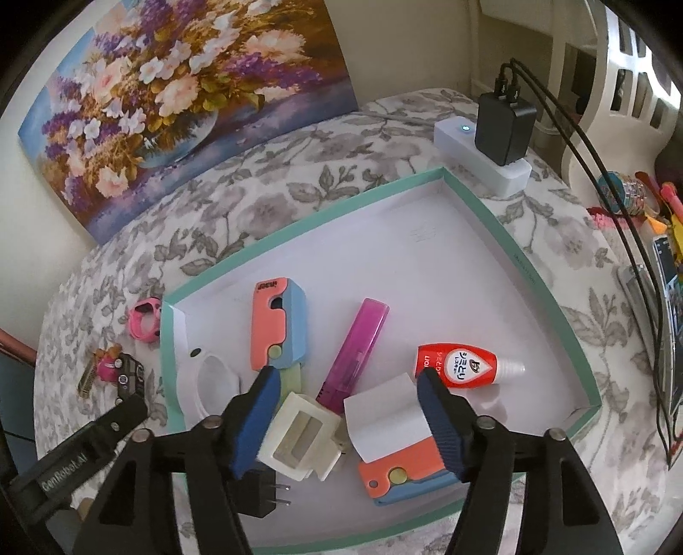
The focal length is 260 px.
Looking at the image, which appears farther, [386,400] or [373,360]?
[373,360]

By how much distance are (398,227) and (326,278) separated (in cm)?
7.5

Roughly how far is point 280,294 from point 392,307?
82 millimetres

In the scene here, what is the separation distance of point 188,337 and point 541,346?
303 millimetres

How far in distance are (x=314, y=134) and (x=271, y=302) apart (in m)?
0.267

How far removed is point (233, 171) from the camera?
321 mm

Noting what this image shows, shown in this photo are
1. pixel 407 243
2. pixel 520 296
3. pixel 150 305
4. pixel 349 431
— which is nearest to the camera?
pixel 349 431

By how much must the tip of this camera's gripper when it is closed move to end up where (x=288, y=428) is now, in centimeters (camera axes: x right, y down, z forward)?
(-3.5, 3.9, 1.0)

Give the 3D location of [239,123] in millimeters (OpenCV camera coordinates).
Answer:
(-159, -265, 302)

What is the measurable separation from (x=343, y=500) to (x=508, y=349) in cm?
15.4

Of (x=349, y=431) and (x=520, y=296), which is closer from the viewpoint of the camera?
(x=349, y=431)

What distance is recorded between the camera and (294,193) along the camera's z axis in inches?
10.40

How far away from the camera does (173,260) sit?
27.3 cm

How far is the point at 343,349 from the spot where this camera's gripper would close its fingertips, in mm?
45

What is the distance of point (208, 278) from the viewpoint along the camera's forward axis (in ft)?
0.695

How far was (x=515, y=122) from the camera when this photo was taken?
142 mm

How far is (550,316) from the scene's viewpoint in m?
0.144

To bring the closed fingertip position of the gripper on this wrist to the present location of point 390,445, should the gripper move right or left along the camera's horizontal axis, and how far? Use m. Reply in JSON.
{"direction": "right", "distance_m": 0.021}

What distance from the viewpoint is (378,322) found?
0.576 feet

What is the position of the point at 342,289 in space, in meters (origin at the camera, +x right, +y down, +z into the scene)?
(-0.003, -0.008, 0.202)

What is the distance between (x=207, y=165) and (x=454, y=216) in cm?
37.8

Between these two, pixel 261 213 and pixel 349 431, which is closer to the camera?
pixel 349 431

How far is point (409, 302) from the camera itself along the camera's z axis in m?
0.187

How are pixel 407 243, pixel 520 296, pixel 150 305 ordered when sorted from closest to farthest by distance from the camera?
pixel 520 296
pixel 407 243
pixel 150 305

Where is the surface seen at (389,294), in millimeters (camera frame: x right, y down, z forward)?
(32, -5, 192)

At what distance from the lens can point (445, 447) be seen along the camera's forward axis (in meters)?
0.079

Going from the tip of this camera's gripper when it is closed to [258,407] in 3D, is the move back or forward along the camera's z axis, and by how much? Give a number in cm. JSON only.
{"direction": "back", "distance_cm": 4.1}
